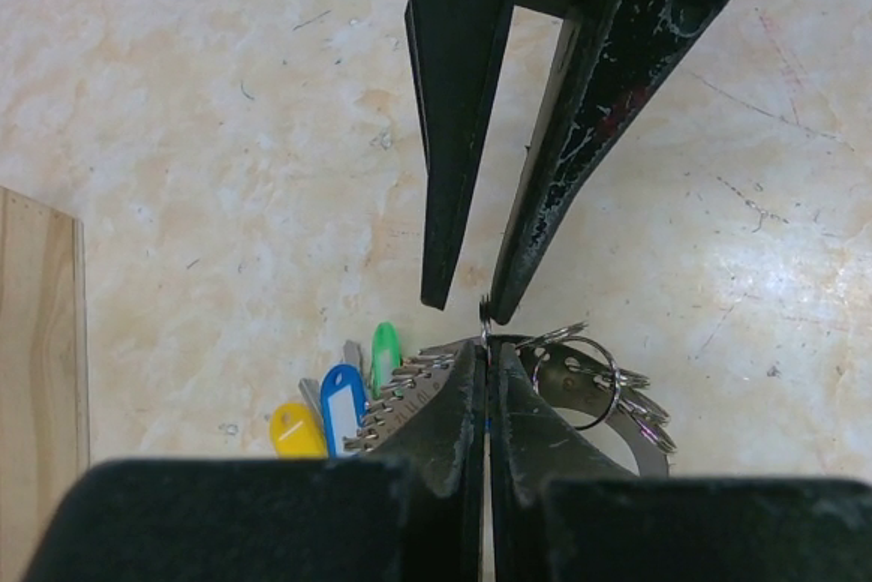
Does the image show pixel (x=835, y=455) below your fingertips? Yep
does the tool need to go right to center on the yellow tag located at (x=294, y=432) Nope
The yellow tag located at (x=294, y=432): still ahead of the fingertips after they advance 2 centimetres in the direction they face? Yep
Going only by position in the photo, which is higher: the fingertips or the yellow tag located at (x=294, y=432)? The fingertips
